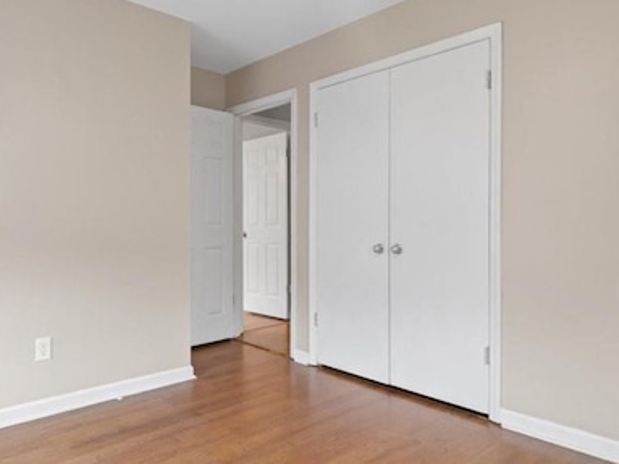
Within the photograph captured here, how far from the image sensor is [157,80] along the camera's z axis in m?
2.94

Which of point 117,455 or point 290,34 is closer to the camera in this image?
point 117,455

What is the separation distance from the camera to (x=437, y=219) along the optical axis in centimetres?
291

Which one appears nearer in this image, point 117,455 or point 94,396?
point 117,455

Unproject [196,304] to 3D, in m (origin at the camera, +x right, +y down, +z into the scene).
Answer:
(-0.99, 0.63, 3.90)

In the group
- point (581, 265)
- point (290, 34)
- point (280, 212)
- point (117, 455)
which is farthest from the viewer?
point (280, 212)

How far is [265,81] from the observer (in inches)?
151

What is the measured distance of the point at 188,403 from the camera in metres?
2.70

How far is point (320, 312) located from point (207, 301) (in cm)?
108

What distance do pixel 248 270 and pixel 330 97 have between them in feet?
9.24

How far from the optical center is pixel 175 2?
112 inches

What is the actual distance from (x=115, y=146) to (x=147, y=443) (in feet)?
5.60

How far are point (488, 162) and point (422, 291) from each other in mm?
838

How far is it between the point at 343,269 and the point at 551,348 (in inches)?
51.5

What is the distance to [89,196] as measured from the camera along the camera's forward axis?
2593 millimetres

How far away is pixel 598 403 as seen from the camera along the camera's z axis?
2418mm

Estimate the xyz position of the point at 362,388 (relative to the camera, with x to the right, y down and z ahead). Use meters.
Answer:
(0.32, 1.02, 3.12)

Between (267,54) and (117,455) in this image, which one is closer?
(117,455)

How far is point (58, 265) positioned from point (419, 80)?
2410 mm

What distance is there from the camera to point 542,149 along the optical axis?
2.55 metres

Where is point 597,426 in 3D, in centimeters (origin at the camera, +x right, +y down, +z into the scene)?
(131, 90, 242)

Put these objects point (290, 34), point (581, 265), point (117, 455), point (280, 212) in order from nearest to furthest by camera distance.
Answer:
1. point (117, 455)
2. point (581, 265)
3. point (290, 34)
4. point (280, 212)

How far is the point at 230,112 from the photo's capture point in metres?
4.16
